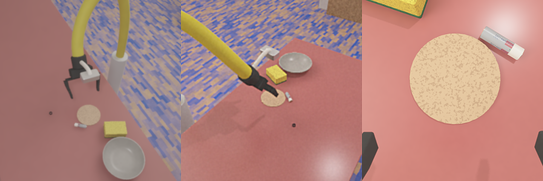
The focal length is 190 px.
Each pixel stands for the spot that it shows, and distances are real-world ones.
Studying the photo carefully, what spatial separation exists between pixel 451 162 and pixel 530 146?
9.4 centimetres

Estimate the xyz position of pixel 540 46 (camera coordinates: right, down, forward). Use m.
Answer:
(0.103, -0.051, 0.225)

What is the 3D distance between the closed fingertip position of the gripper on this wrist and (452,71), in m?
0.10

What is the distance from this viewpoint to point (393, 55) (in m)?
0.23

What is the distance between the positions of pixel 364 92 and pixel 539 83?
204 mm

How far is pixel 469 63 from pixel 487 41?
0.104 feet

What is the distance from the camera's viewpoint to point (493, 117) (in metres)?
0.22

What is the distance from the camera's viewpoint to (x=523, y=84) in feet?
0.74

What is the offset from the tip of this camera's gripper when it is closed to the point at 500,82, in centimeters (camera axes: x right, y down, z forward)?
(5.2, -4.4, 8.8)

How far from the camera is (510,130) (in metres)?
0.22

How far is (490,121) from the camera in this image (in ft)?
0.74

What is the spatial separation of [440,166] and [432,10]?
7.17 inches

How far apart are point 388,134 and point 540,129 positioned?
0.576 feet

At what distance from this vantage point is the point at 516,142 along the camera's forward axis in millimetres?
223

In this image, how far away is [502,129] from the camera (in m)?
0.22

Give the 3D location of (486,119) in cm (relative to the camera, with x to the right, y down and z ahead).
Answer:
(3.9, 3.3, 22.4)

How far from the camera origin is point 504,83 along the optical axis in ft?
0.74

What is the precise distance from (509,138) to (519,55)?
94 mm

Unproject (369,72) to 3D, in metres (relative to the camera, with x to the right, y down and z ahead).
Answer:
(-0.097, -0.021, 0.228)

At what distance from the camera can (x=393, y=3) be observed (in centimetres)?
20.8
